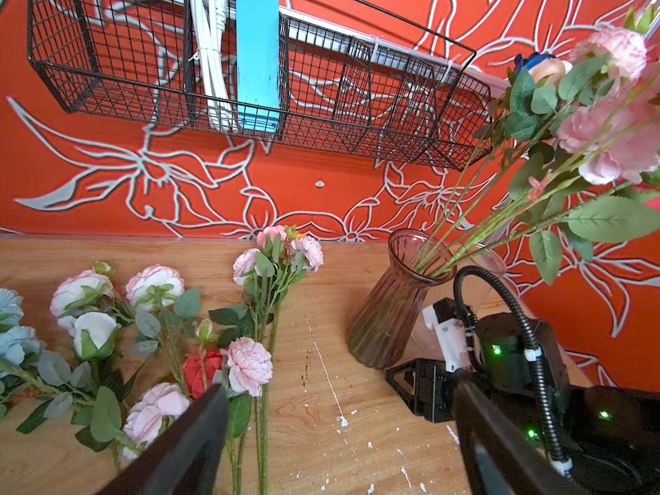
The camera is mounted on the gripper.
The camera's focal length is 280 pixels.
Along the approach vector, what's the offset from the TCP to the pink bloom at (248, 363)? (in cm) 18.5 cm
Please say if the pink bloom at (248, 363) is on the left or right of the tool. left
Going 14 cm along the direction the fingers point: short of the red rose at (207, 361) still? yep
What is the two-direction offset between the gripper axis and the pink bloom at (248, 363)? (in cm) left: 11.1 cm, then down: 20.0 cm
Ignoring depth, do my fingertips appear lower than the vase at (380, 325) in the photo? yep
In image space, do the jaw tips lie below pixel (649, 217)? yep
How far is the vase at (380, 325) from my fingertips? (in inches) 13.6 in
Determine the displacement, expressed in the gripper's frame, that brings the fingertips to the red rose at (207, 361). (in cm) left: 16.8 cm, then down: 20.7 cm, then forward: 19.4 cm
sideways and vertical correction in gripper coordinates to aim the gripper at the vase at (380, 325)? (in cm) right: 6.8 cm, then down: 21.4 cm
